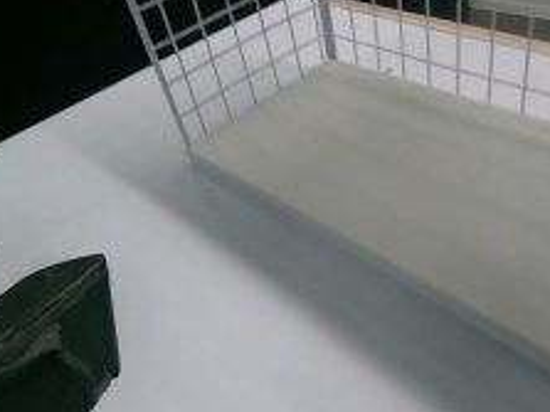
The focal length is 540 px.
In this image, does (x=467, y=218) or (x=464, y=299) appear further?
(x=467, y=218)

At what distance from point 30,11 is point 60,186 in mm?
694

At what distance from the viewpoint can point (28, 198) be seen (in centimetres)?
42.8

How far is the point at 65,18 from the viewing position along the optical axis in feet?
3.366

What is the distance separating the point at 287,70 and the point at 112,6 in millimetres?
703

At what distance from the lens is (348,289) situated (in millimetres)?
284

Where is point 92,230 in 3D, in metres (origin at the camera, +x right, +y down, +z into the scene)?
(-0.123, 0.018, 0.378)

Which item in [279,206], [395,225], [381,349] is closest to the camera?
[381,349]

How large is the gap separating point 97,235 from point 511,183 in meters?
0.266

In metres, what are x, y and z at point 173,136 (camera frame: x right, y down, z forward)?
(-0.080, -0.055, 0.448)

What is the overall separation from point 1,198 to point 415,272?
1.093ft

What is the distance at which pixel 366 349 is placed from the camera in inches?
10.00

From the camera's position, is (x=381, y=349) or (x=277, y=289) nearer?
(x=381, y=349)

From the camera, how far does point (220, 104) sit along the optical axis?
468 mm

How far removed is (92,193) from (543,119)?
1.049 feet

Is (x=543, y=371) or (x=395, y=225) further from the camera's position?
(x=395, y=225)

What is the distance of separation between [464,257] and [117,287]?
203mm

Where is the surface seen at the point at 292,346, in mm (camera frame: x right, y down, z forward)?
(9, 71, 266)

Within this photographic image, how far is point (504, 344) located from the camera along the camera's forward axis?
9.08 inches

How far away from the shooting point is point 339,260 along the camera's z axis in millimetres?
302

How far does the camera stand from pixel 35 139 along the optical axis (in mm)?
502

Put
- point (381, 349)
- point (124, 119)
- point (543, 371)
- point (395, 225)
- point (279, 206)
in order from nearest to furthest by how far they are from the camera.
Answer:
point (543, 371) < point (381, 349) < point (395, 225) < point (279, 206) < point (124, 119)

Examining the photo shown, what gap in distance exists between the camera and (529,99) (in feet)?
1.210
